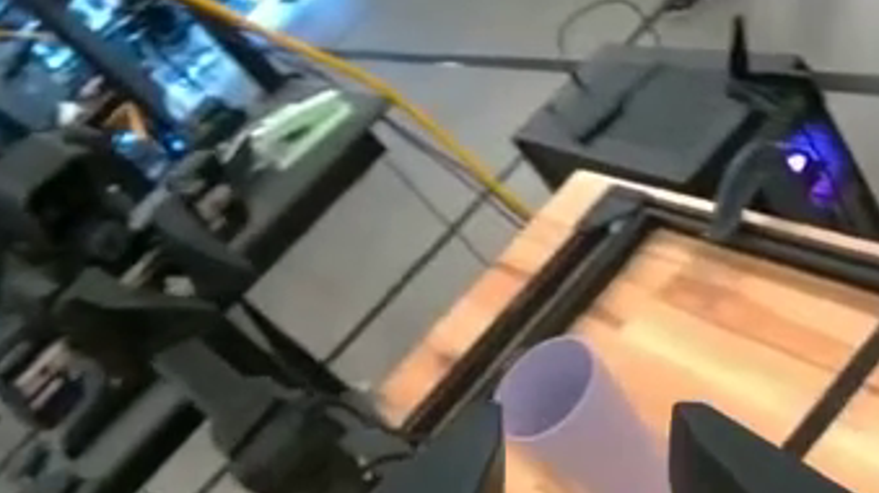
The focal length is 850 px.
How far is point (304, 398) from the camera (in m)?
0.68
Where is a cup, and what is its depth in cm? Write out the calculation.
Location: (563, 377)
Opposite edges: (551, 468), (630, 410)
Span in the image = √((630 − 551)² + (468 − 410)²) = 98 px
Actual span ≈ 6.0 cm
Depth = focal length × actual span / span in the image = 850 × 6.0 / 98 = 52.0 cm
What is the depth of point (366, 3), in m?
5.40
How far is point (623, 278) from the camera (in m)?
0.76
